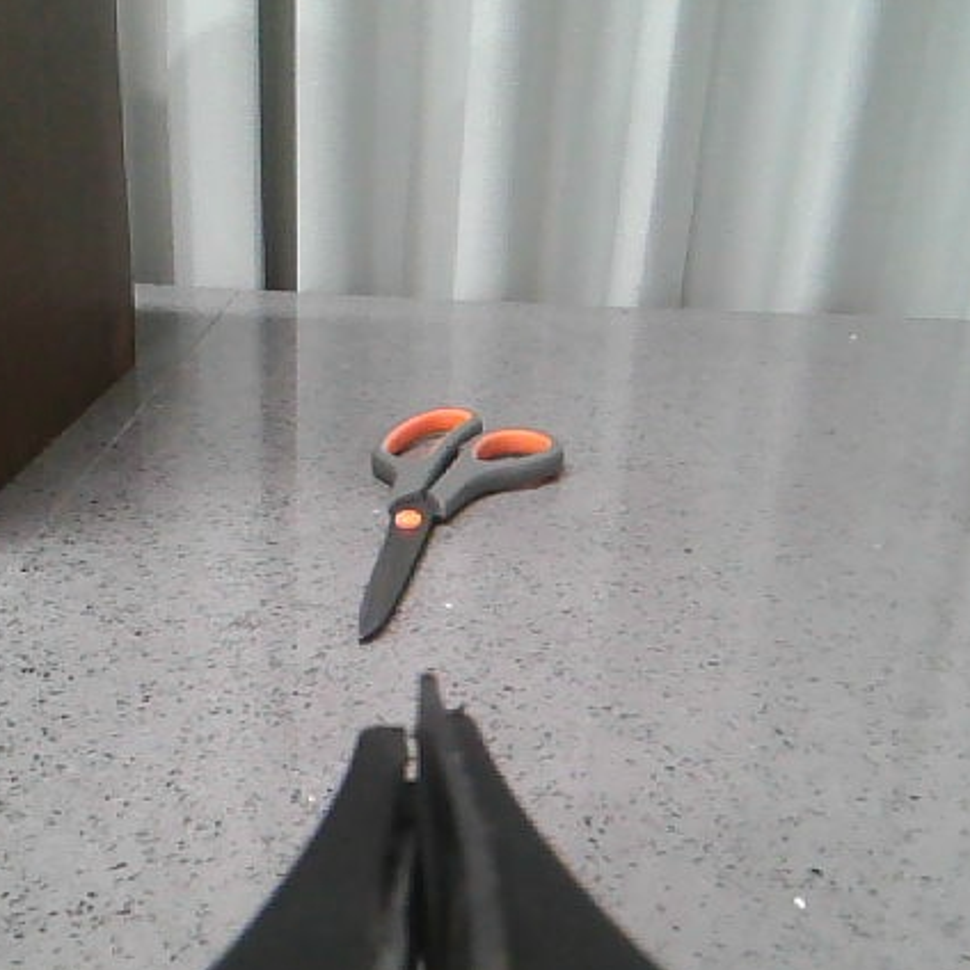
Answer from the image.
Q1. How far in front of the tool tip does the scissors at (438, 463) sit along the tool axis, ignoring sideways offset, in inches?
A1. Approx. 13.2 in.

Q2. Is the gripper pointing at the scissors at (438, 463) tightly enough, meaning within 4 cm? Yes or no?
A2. No.

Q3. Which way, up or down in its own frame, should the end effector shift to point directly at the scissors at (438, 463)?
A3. Down.

